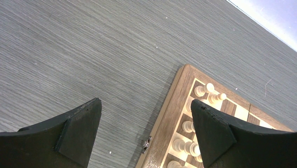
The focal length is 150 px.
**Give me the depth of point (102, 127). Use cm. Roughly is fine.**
21

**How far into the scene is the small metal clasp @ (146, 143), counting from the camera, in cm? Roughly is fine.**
21

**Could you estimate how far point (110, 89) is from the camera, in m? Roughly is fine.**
0.23

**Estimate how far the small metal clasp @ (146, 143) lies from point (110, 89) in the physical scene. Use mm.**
94

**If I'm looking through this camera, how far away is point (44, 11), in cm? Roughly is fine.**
23

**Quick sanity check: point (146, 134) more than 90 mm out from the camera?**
yes

